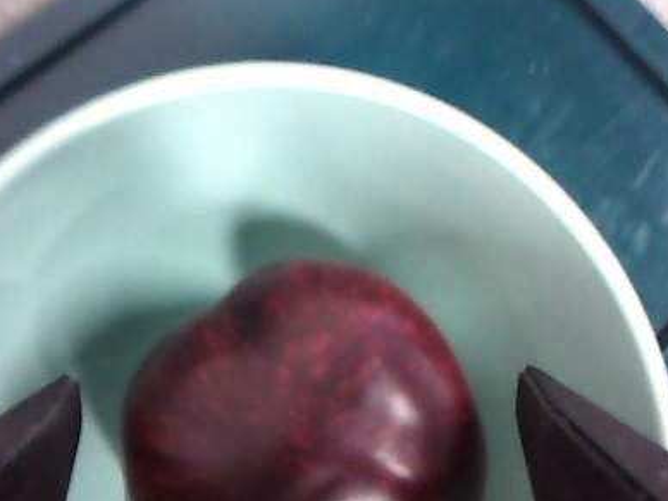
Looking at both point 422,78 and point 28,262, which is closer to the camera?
point 28,262

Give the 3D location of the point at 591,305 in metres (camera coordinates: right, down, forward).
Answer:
(0.041, 0.009, 0.129)

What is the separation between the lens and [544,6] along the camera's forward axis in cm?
20.1

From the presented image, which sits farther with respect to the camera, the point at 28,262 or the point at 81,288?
the point at 81,288

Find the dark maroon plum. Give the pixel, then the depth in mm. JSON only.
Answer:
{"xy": [303, 439], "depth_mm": 114}

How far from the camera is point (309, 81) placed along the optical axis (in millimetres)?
125

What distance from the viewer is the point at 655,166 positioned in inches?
7.81

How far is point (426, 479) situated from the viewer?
4.58 inches

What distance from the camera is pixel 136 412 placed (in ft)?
0.410

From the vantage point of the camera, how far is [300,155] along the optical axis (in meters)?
0.144

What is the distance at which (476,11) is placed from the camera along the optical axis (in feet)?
0.649

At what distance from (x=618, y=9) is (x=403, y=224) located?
9.5 centimetres

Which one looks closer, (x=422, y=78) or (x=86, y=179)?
(x=86, y=179)

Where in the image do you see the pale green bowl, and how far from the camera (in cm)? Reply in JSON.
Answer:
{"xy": [546, 259], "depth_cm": 13.2}

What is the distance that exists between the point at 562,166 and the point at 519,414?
0.087 meters

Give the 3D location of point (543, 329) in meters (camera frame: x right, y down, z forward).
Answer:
(0.036, 0.014, 0.139)

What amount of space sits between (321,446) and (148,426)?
0.028 meters

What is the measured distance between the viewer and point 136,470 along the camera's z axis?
0.122 meters

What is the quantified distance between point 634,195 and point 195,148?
0.115 m
